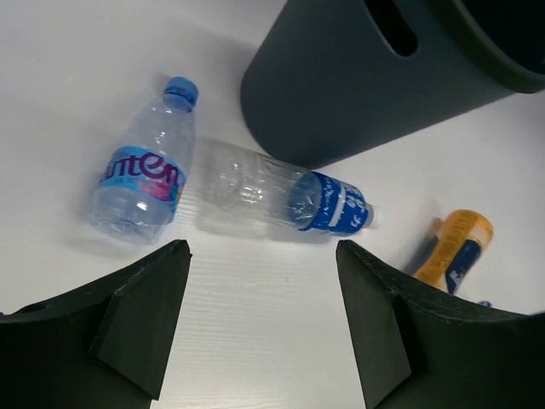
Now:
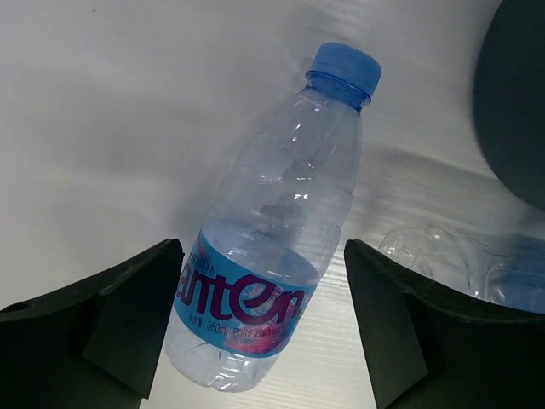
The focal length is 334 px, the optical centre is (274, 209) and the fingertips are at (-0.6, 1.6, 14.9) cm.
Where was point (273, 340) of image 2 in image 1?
[165, 193]
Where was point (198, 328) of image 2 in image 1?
[121, 183]
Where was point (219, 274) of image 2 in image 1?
[131, 154]
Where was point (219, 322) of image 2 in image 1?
[134, 177]
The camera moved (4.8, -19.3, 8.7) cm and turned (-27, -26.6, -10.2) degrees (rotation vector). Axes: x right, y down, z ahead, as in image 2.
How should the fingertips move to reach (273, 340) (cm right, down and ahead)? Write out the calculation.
In image 1: (165, 193)
Lens distortion: small
Without the rotation = (165, 193) rotated by (27, 26.6, 10.2) degrees = (343, 13)
Disparity in y = 13 - 340 = -327 px
Pixels from centre = 13 - 209 = -196 px
Depth = (focal length * move down - pixels from centre * move ahead) / disparity = (334 * (-19.3) - (-196) * 8.7) / (-327) = (-6446.2 - (-1705.2)) / (-327) = -4741 / (-327) = 14.5 cm
Right of the camera = (x - centre x) * depth / focal length = (273 - 274) * 14.5 / 334 = 0.0 cm
Down from the camera = (y - centre y) * depth / focal length = (340 - 209) * 14.5 / 334 = 5.7 cm
From the fingertips = (right, down, depth) - fingertips = (0.0, 5.7, 14.5) - (-0.6, 1.6, 14.9) = (0.6, 4.1, -0.4) cm
Between the fingers? no
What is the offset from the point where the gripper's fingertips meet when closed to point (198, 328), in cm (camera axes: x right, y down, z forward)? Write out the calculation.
In image 1: (121, 183)
Lens distortion: small
Without the rotation = (121, 183) rotated by (27, 26.6, 10.2) degrees = (299, -2)
Disparity in y = -2 - 328 = -330 px
Pixels from centre = -2 - 209 = -211 px
Depth = (focal length * move down - pixels from centre * move ahead) / disparity = (334 * (-19.3) - (-211) * 8.7) / (-330) = (-6446.2 - (-1835.7)) / (-330) = -4610.5 / (-330) = 14.0 cm
Right of the camera = (x - centre x) * depth / focal length = (198 - 274) * 14.0 / 334 = -3.2 cm
Down from the camera = (y - centre y) * depth / focal length = (328 - 209) * 14.0 / 334 = 5.0 cm
From the fingertips = (right, down, depth) - fingertips = (-3.2, 5.0, 14.0) - (-0.6, 1.6, 14.9) = (-2.6, 3.4, -0.9) cm
Between the fingers? maybe
